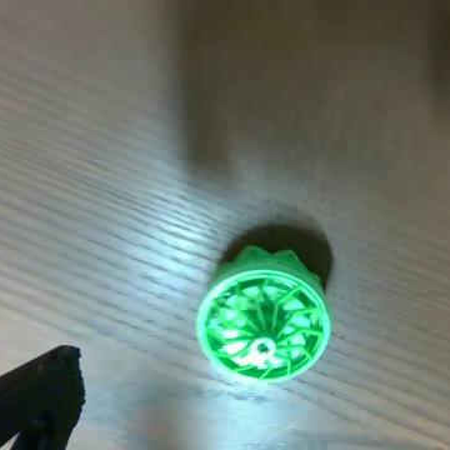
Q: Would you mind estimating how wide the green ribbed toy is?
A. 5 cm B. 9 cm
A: A. 5 cm
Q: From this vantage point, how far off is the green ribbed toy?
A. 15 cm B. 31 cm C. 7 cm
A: A. 15 cm
